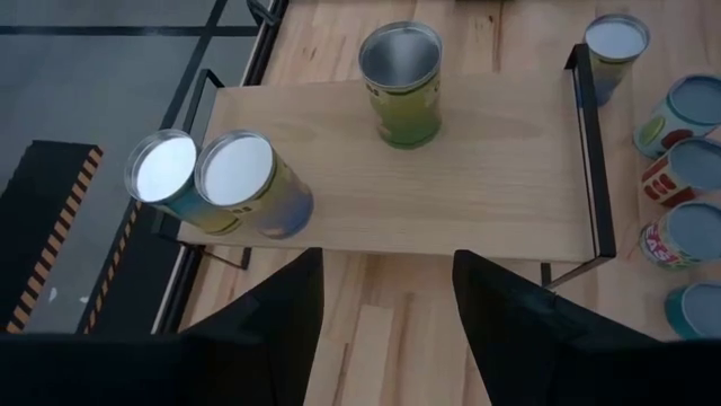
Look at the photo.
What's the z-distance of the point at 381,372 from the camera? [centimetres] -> 43.8 cm, roughly.
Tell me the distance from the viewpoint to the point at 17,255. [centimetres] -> Looks like 155.6 cm.
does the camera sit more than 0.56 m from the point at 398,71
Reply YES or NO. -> NO
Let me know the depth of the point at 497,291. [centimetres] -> Depth: 8.0 cm.
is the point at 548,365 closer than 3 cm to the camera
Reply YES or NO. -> NO
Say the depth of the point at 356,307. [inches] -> Its depth is about 18.6 in.
